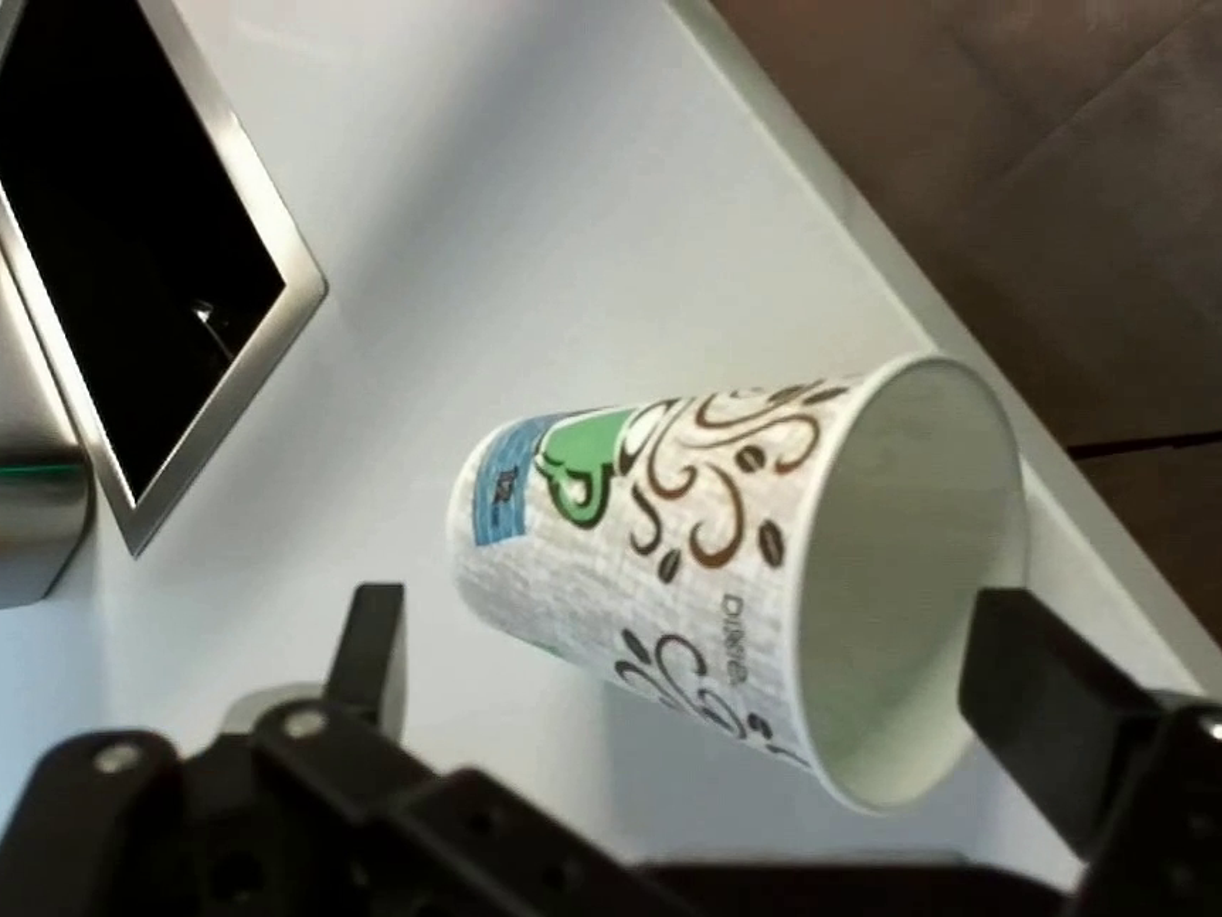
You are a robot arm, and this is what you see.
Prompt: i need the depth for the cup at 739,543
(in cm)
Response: 18.3 cm

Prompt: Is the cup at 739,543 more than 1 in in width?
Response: Yes

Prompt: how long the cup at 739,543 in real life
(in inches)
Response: 4.3 in

